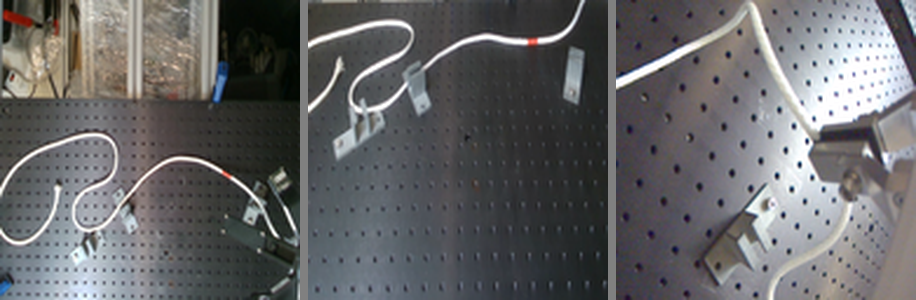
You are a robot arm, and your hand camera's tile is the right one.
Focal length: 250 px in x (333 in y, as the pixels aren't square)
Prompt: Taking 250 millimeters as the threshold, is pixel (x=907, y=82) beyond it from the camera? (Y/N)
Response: Y

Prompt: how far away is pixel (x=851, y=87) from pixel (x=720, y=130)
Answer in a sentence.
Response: The distance from pixel (x=720, y=130) to pixel (x=851, y=87) is 221 millimeters.

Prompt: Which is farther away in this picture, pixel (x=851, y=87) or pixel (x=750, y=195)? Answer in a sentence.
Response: Comparing how far pixel (x=851, y=87) and pixel (x=750, y=195) are from the camera, the farther is pixel (x=851, y=87).

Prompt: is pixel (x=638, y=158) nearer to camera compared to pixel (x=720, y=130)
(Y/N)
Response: Y

